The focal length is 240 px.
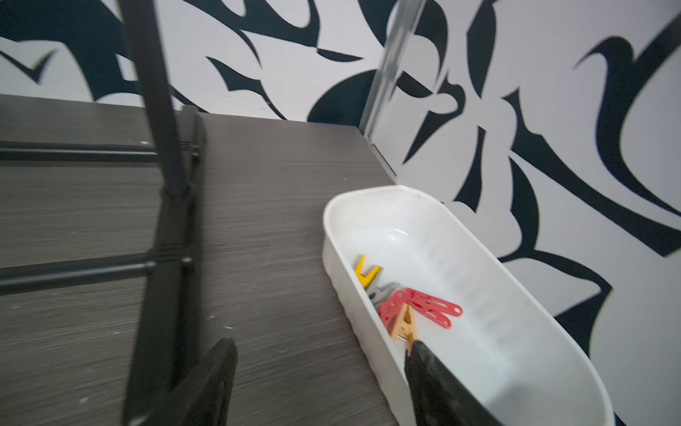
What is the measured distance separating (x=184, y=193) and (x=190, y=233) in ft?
0.15

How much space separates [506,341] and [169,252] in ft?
1.09

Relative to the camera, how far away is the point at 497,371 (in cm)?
23.8

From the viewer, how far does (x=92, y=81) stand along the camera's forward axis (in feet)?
1.27

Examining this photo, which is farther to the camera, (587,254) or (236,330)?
(587,254)

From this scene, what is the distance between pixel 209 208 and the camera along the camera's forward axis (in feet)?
0.96

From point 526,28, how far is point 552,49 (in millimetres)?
44

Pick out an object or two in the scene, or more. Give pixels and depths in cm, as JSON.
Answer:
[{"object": "white tray", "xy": [479, 258], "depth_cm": 26.8}, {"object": "clothespins", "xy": [424, 306], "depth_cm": 25.3}]

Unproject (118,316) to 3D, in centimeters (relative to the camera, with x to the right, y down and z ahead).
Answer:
(-17.2, 7.8, 19.6)

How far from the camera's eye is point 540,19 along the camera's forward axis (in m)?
0.27

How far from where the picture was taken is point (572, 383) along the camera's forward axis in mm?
197

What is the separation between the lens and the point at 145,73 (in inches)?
6.82

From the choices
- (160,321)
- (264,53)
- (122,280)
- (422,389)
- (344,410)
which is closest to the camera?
(422,389)

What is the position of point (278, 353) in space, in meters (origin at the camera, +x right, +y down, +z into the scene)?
(-0.042, 0.110, 0.204)

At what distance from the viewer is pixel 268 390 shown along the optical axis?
7.32 inches

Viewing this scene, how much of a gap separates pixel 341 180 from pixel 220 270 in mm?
228

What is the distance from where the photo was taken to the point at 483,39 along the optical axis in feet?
1.09
